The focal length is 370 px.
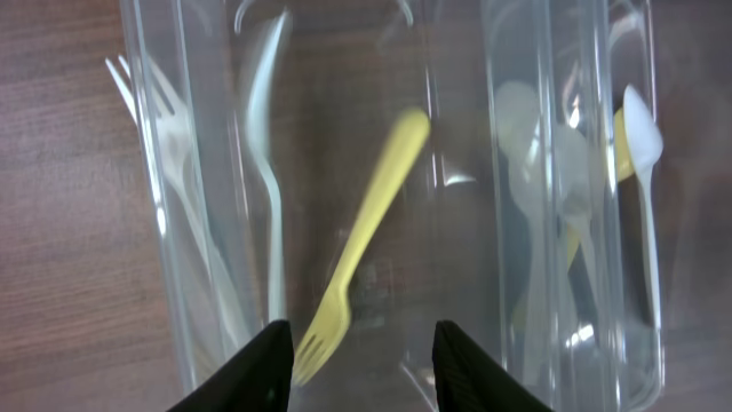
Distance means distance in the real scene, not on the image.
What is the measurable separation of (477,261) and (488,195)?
0.04 meters

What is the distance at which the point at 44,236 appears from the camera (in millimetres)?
200

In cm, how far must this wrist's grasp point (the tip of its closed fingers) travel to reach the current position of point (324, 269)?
13.1

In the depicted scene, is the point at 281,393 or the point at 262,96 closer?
the point at 281,393

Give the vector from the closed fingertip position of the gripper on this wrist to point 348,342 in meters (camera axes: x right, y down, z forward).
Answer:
(-0.010, 0.050, 0.135)

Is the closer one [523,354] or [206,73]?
[206,73]

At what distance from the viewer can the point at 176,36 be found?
0.20 metres

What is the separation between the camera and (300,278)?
0.729ft

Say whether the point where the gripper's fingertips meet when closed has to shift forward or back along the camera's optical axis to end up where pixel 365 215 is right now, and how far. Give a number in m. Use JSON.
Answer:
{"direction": "forward", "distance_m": 0.127}

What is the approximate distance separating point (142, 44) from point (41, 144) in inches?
2.98

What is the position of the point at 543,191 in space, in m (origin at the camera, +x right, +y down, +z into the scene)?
(0.111, -0.010, 0.231)

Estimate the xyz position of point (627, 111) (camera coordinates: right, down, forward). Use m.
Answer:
(0.162, -0.059, 0.229)

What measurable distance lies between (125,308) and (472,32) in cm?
25.9

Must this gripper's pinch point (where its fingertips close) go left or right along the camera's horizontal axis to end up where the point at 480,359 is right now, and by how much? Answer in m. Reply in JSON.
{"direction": "right", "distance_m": 0.023}

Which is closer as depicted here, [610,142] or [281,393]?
[281,393]

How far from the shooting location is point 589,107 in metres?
0.23

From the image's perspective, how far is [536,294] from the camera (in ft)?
0.80

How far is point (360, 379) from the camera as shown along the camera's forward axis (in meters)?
0.23

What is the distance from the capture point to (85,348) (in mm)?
208

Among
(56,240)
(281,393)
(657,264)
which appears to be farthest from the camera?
(657,264)

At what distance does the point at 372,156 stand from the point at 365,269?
0.07 metres

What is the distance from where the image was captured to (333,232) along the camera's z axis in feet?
0.73

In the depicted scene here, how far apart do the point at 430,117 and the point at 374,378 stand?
0.17m

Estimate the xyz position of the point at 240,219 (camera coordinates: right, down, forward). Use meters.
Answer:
(-0.073, 0.007, 0.214)

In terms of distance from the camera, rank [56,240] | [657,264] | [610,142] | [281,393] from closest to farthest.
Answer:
1. [281,393]
2. [56,240]
3. [610,142]
4. [657,264]

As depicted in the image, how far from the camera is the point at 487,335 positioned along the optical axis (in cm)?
24.3

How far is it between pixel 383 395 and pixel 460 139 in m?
0.17
